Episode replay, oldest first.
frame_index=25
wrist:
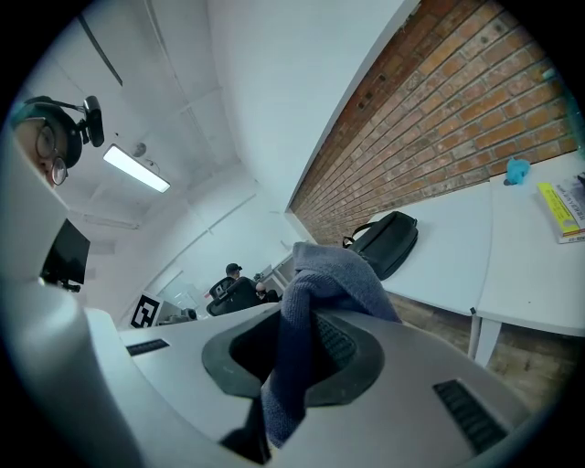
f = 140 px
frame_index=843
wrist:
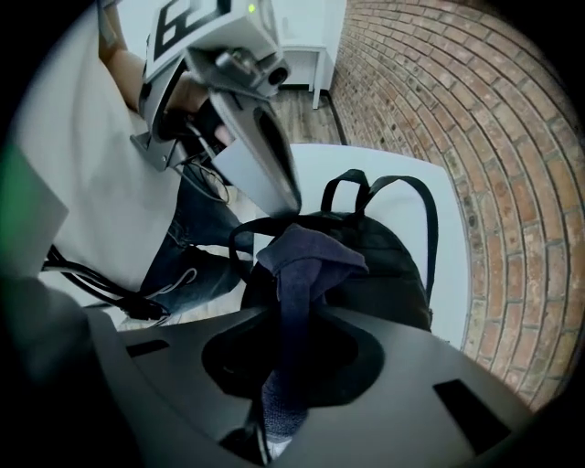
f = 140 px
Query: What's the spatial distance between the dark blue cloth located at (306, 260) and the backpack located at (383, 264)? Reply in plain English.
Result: 0.16 m or so.
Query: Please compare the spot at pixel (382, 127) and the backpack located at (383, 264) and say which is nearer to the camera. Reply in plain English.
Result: The backpack located at (383, 264) is closest.
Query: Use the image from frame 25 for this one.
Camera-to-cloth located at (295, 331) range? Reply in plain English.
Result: Looks like 0.08 m.
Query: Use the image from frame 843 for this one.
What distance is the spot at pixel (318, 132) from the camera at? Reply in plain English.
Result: Maybe 1.24 m.
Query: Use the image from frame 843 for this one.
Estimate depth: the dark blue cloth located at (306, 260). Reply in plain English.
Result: About 0.11 m.
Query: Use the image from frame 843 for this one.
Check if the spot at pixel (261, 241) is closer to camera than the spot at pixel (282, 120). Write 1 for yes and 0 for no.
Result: 1
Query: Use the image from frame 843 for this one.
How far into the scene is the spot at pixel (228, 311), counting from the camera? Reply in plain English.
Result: About 0.90 m.
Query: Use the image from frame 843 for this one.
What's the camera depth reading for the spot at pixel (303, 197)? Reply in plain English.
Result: It's roughly 0.27 m from the lens.
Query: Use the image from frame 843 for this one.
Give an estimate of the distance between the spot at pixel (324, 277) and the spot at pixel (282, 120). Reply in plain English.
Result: My estimate is 1.79 m.
